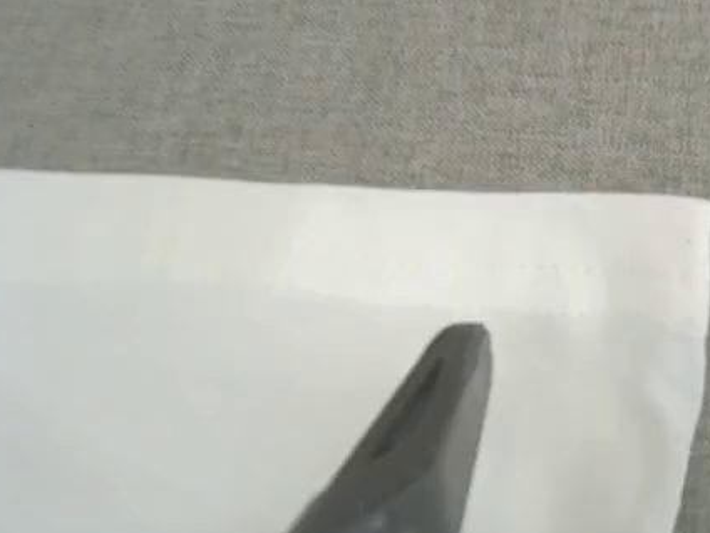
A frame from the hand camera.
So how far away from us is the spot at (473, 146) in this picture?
14.3 cm
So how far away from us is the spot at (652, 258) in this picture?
12.5 cm
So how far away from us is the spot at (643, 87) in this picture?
13.8 cm
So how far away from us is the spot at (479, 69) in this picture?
14.9 cm
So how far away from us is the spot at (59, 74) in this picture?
17.6 cm
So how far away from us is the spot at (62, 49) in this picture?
17.9 cm
